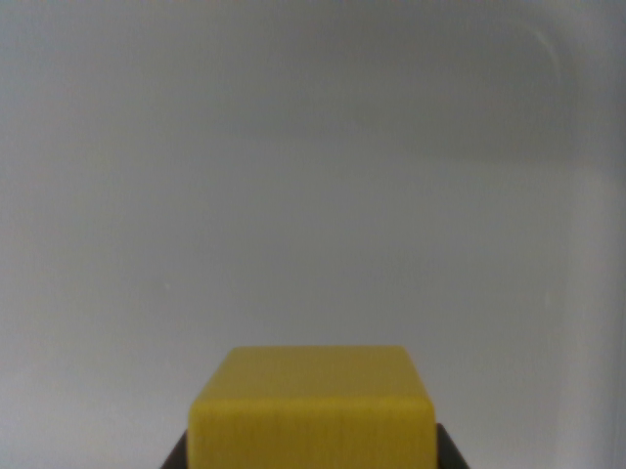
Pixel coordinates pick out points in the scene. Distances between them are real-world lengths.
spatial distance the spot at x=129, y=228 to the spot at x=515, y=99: 245 millimetres
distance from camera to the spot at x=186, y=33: 361 millimetres
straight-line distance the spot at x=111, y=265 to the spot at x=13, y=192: 75 millimetres
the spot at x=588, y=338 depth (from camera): 359 millimetres
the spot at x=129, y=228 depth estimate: 370 millimetres
